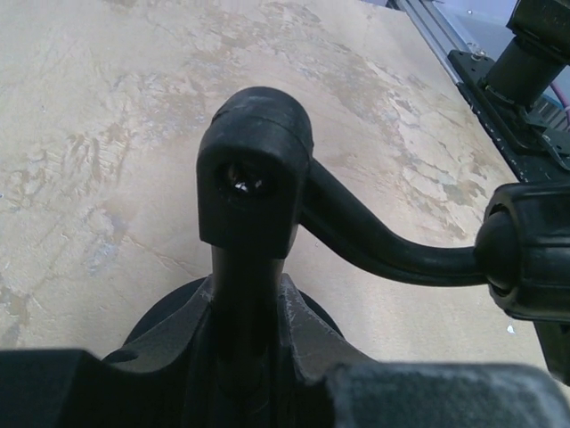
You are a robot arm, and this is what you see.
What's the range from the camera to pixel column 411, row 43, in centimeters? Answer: ~53.4 cm
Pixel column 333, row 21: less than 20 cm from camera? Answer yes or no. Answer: no
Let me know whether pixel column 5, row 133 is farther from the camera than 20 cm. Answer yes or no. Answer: yes
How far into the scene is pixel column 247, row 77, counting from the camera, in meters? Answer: ~0.365 m
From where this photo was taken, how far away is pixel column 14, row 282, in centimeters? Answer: ~18.6 cm
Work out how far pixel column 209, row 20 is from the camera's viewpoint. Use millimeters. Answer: ~421 mm
